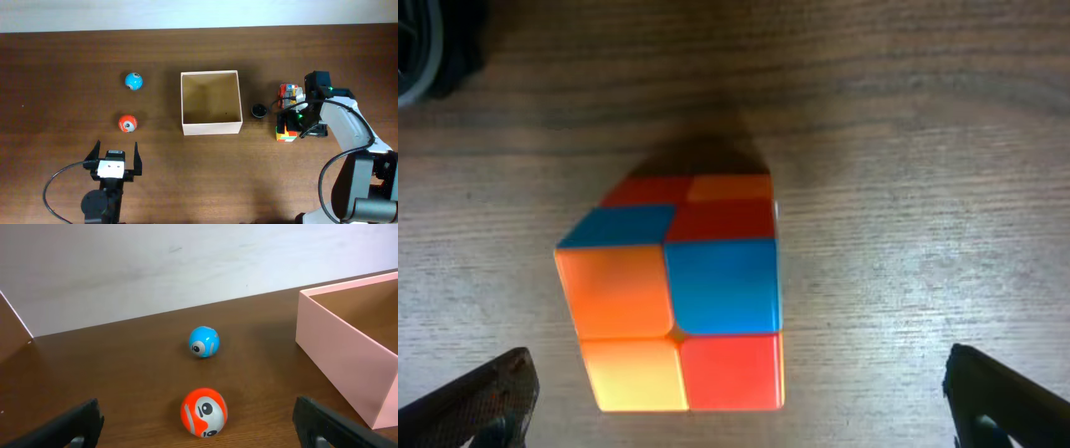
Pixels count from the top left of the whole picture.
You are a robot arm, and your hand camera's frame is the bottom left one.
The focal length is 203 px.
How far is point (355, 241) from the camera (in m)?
0.552
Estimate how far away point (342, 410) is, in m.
0.253
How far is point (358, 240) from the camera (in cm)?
55.0
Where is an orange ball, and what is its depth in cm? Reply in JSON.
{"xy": [199, 429], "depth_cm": 22.9}
